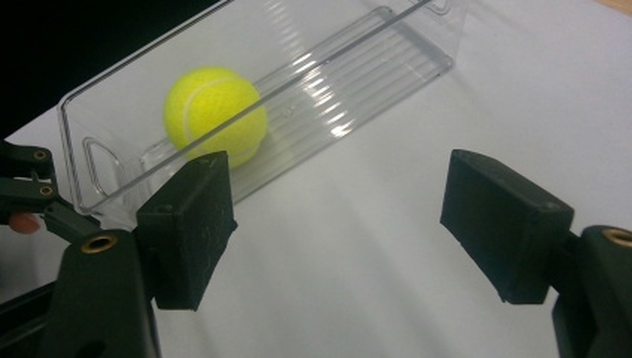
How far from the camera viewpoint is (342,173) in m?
0.226

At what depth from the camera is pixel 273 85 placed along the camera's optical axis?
27.5 centimetres

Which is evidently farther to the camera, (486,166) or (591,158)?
(591,158)

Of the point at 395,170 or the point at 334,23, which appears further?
the point at 334,23

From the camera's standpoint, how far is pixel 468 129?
219mm

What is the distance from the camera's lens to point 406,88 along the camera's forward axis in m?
0.243

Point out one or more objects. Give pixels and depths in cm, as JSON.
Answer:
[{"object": "ball", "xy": [215, 115], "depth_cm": 19.1}]

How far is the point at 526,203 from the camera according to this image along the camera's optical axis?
0.070m

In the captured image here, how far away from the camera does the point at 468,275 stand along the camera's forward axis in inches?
7.04

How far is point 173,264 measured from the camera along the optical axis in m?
0.071

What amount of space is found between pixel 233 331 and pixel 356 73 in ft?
0.675

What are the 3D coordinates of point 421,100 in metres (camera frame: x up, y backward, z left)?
(0.057, -0.238, -0.078)

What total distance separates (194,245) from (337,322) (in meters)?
0.134

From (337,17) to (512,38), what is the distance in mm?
143

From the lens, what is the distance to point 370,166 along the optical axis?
0.732ft

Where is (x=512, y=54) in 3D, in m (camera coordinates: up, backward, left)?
(0.092, -0.238, -0.145)

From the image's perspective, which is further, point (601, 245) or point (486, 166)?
point (486, 166)
